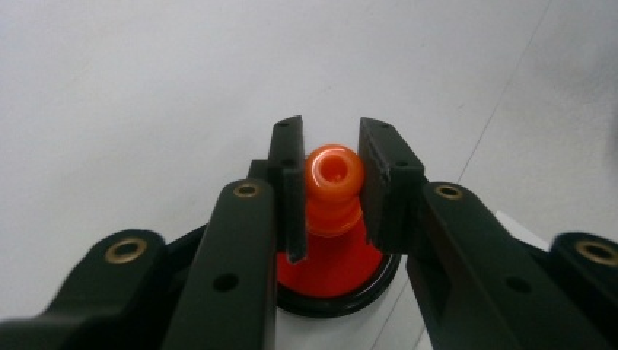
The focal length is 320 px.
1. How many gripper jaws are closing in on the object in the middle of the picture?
There are two gripper jaws.
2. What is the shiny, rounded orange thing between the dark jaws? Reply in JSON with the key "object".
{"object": "knob"}
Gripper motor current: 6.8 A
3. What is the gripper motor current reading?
6.8 A
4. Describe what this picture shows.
A black two-jaw gripper is positioned around a shiny orange knob on a red round base with a black rim, over a pale grey surface.
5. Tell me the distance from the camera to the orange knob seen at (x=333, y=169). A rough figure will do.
Approximately 0.10 m.
